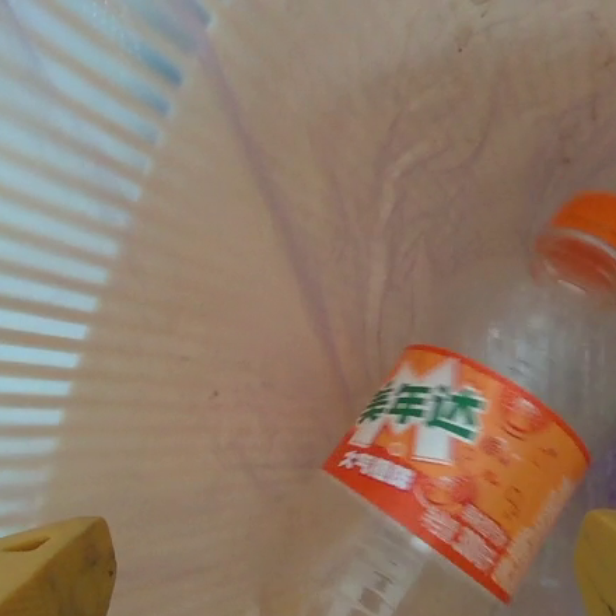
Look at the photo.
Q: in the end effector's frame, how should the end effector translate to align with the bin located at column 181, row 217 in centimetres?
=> Just 8.9 centimeters to the left and 0.0 centimeters up.
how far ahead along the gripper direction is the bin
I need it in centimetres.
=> Estimated 23.5 centimeters.
